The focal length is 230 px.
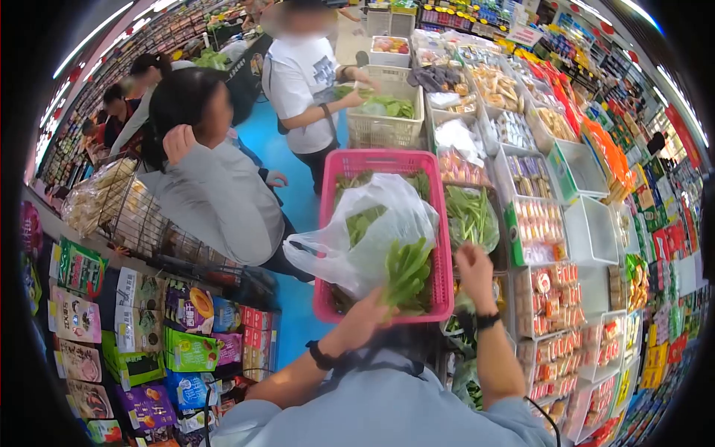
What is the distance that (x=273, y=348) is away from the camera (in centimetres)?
130.8

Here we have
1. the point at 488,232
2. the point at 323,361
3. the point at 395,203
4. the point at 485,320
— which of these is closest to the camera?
the point at 323,361

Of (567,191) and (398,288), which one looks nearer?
(398,288)

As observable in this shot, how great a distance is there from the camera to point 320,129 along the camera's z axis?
103.3 centimetres

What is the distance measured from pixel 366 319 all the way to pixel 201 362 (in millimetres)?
904

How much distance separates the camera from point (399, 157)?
87.5cm

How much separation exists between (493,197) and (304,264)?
0.83 m

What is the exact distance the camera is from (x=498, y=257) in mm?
854

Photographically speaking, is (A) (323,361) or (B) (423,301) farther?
(B) (423,301)

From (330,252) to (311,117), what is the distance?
0.56 metres

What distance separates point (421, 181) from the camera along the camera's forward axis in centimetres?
85.8

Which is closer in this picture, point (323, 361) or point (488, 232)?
point (323, 361)

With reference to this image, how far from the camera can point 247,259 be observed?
46.6cm

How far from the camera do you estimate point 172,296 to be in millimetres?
674

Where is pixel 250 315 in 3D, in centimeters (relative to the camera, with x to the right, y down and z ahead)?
(-74.8, 56.0, 123.4)

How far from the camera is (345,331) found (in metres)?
0.38

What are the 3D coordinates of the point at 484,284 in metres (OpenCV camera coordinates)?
(0.249, 0.124, 0.438)

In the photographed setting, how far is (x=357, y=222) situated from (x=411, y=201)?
0.621ft

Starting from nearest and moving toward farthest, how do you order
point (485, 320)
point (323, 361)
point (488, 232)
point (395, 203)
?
point (323, 361) → point (485, 320) → point (395, 203) → point (488, 232)

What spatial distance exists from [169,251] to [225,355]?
917 mm

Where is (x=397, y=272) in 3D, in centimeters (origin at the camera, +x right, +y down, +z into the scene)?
(4.8, 7.5, 37.4)

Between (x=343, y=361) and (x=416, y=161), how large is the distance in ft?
2.46

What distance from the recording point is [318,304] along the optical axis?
632 millimetres
